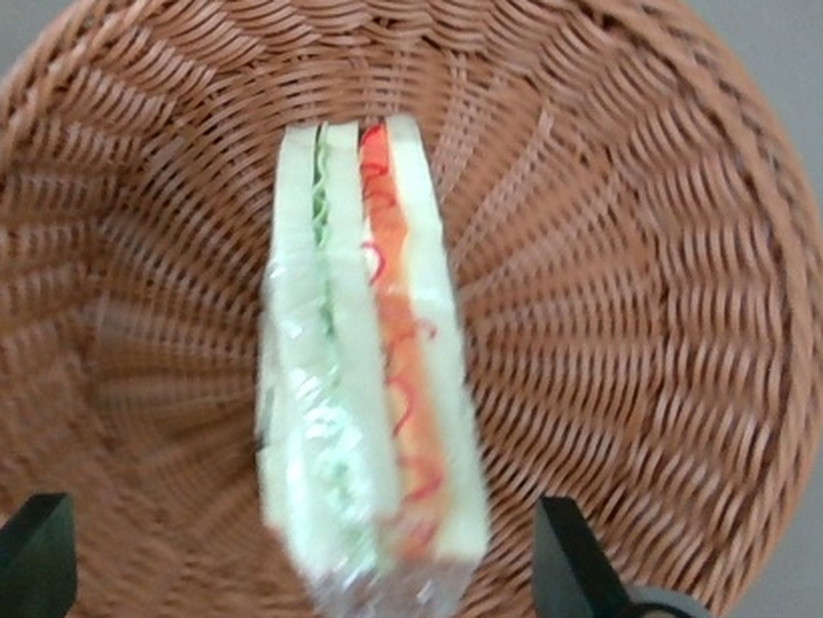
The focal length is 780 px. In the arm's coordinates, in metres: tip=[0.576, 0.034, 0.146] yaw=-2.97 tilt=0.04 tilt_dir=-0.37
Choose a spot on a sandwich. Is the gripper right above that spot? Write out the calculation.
Sandwich: at (367, 377)
Where the gripper would land: (319, 463)
Offset right in the image ≈ 0.011 m
Offset up in the image ≈ 0.016 m
Image right, in the arm's axes = (cos(yaw), sin(yaw)) = (cos(-2.97), sin(-2.97)) = (-0.985, -0.171)
Image up, in the arm's axes = (-sin(yaw), cos(yaw)) = (0.171, -0.985)
Move = offset right × image right + offset up × image up = 0.011 × (-0.985, -0.171) + 0.016 × (0.171, -0.985) = (-0.008, -0.018) m
Goal = tip + move = (0.576, 0.034) + (-0.008, -0.018) = (0.568, 0.016) m
Distance to move = √((-0.008)² + (-0.018)²) = 0.01970 m
Lined up (within 0.02 m)? 0.01970 < 0.02, so yes
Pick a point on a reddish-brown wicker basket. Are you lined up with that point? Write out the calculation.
Reddish-brown wicker basket: at (622, 268)
Where the gripper would land: (319, 463)
Offset right in the image ≈ 0.102 m
Offset up in the image ≈ 0.029 m
Image right, in the arm's axes = (cos(yaw), sin(yaw)) = (cos(-2.97), sin(-2.97)) = (-0.985, -0.171)
Image up, in the arm's axes = (-sin(yaw), cos(yaw)) = (0.171, -0.985)
Move = offset right × image right + offset up × image up = 0.102 × (-0.985, -0.171) + 0.029 × (0.171, -0.985) = (-0.096, -0.046) m
Goal = tip + move = (0.576, 0.034) + (-0.096, -0.046) = (0.480, -0.012) m
Distance to move = √((-0.096)² + (-0.046)²) = 0.106 m
Lined up (within 0.02 m)? 0.106 ≥ 0.02, so no
